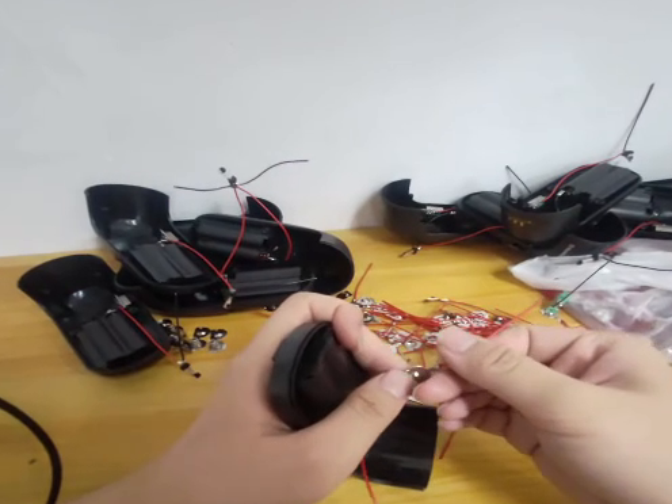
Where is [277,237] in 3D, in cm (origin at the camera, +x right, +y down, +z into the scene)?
(-4.5, -1.3, 35.6)

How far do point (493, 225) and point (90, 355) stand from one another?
33.1 cm

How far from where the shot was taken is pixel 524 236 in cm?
34.4

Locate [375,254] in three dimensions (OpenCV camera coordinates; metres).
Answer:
(0.036, 0.003, 0.401)

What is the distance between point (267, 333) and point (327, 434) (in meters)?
0.055

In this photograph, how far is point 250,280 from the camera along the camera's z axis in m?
0.336

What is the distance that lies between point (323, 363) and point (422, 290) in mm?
208

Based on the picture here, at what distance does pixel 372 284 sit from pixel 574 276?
0.156 metres

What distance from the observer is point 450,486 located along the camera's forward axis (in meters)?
0.199

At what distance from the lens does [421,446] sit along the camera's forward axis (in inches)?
8.42

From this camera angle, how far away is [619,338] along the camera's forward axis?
16.1 cm

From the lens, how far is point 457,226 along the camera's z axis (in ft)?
1.294

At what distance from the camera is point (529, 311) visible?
317 mm

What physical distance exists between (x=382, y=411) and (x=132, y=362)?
0.197 m

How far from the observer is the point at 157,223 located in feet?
1.291

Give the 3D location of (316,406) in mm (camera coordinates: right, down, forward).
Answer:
(-8, 74, 147)

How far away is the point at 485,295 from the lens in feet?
1.113
